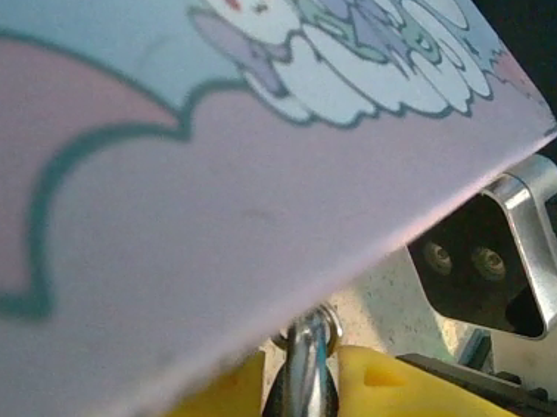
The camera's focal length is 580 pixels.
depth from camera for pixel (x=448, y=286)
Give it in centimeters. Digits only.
15.8

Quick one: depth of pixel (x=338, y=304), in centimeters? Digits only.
26.9

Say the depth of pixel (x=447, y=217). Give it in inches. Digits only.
5.9

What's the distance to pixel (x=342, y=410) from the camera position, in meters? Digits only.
0.074

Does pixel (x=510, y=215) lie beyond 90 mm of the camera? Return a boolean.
true

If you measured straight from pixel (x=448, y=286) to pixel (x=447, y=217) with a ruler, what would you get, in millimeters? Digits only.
22

